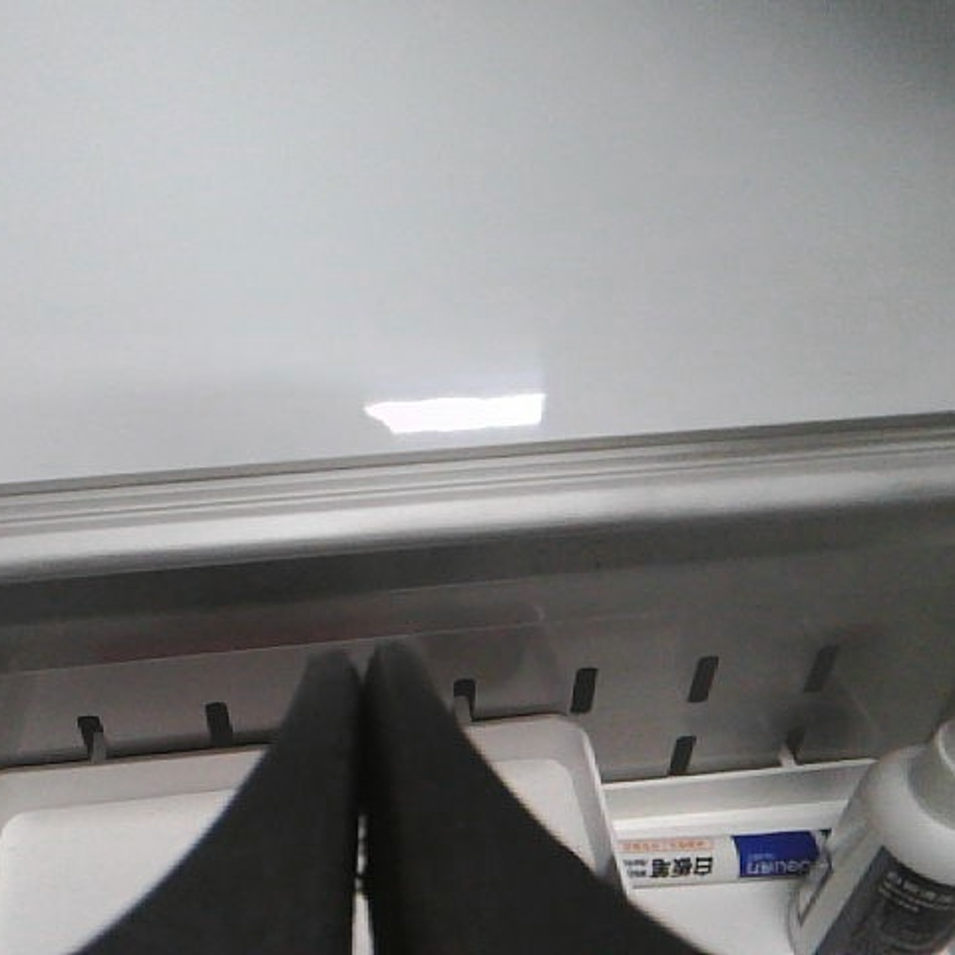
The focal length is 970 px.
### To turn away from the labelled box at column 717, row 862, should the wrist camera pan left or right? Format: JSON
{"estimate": "left"}

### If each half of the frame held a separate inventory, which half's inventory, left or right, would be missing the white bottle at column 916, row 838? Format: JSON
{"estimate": "left"}

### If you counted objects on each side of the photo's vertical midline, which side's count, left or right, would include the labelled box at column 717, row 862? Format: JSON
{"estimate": "right"}

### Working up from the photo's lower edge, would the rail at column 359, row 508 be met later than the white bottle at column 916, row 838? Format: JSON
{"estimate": "yes"}

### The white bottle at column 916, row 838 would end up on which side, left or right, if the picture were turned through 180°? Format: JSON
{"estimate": "left"}

